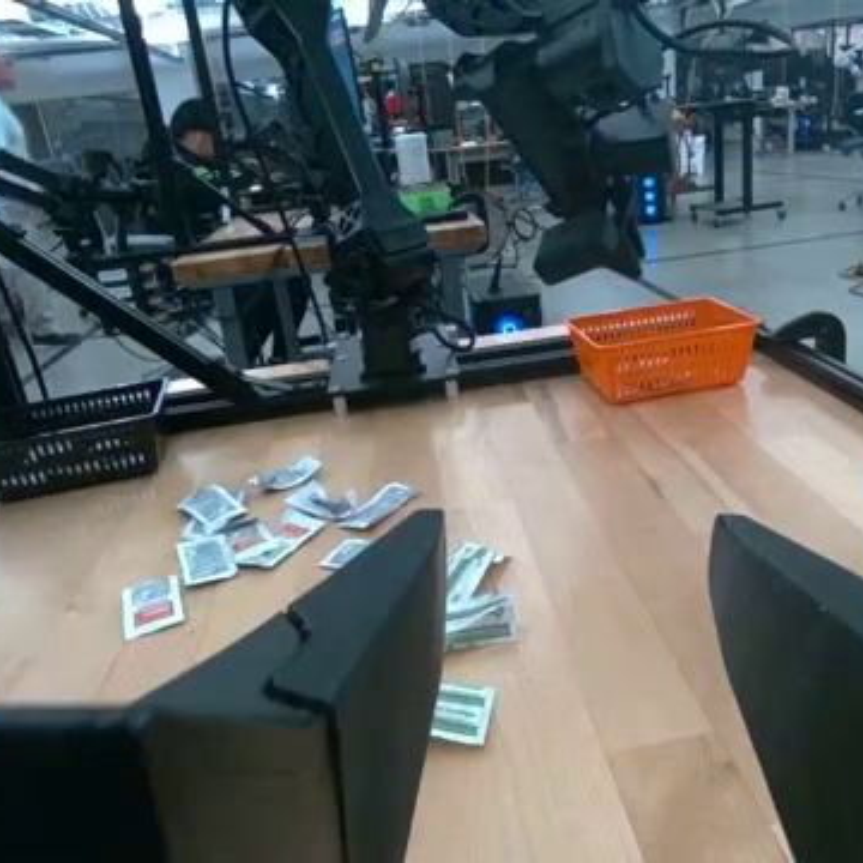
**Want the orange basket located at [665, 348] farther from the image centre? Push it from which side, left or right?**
Left

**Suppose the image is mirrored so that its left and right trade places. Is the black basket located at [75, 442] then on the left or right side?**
Right

